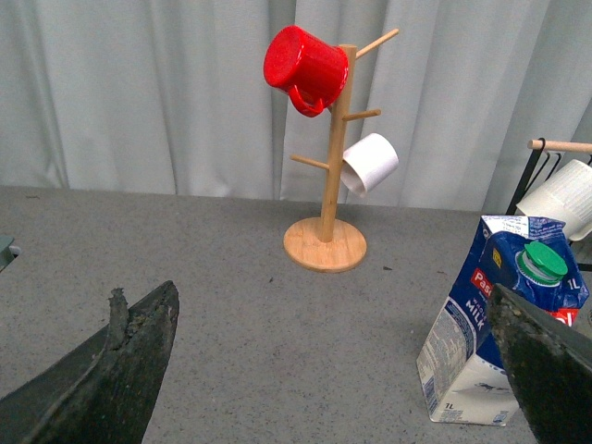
Per the wrist feed, pointing the jaws at the red mug at pixel (303, 68) needs a move up.
Getting the TCP in line with the milk at pixel (503, 328) takes 4 centimeters to the right and 0 centimeters down.
Along the tool axis, the red mug at pixel (303, 68) sits beyond the tool tip by 32 centimeters.
